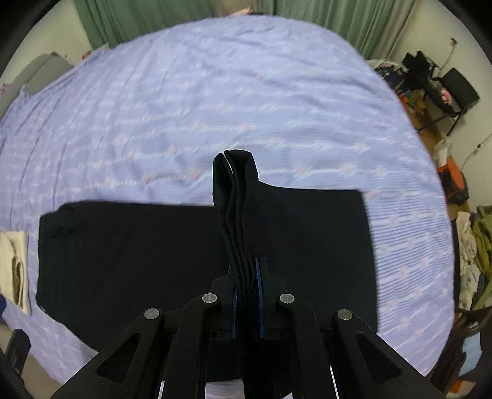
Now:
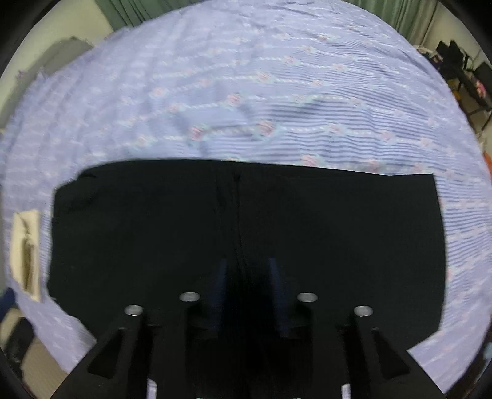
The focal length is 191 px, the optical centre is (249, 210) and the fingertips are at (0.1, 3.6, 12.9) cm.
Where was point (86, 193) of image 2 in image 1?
[69, 222]
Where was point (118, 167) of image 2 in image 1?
[93, 204]
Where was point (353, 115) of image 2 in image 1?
[269, 156]
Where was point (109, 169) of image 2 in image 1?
[85, 207]
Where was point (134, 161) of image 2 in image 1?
[104, 202]
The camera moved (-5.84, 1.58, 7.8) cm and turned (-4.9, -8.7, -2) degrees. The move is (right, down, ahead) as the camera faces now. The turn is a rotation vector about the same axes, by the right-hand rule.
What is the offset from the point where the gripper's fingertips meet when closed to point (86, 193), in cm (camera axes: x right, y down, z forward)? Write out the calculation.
In image 1: (69, 222)
Lens distortion: too large to triangulate
Depth by eye ≈ 20.2 cm
Right of the camera ≈ -23.8 cm
Down from the camera ≈ -2.6 cm
From the fingertips = (right, down, depth) - fingertips = (-23.8, -2.6, 20.2) - (0.1, 3.6, 12.9) = (-23.9, -6.2, 7.3) cm
Between the fingers? no
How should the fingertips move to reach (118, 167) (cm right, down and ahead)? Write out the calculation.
In image 1: (93, 204)
Lens distortion: too large to triangulate
Depth by eye ≈ 19.7 cm
Right of the camera ≈ -16.8 cm
Down from the camera ≈ -5.6 cm
From the fingertips = (right, down, depth) - fingertips = (-16.8, -5.6, 19.7) - (0.1, 3.6, 12.9) = (-16.9, -9.2, 6.8) cm
Between the fingers? no
